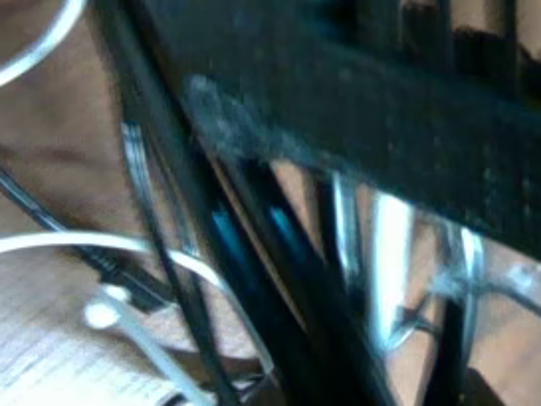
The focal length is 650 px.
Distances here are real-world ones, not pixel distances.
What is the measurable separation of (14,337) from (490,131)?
191mm

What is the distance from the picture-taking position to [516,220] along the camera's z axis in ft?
0.131

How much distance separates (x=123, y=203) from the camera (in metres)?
0.217

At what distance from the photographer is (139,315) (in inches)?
8.65

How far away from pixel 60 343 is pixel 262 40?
7.12 inches

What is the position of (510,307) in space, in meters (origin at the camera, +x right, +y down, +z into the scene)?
(0.117, 0.052, 0.303)

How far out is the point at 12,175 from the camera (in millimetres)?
202

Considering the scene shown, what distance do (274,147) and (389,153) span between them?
0.010 metres

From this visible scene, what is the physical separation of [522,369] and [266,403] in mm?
265

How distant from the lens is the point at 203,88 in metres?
0.054

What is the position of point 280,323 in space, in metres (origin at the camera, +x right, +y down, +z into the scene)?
(0.001, 0.014, 0.074)

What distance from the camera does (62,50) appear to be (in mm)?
208

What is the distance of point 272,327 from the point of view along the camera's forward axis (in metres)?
0.074

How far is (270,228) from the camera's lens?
0.231 ft

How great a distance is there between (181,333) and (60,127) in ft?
0.253

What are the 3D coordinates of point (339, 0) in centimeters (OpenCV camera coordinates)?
(0.5, -1.5, 4.6)

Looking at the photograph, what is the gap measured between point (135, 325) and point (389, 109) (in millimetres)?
189

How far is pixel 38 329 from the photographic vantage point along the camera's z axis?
0.677ft
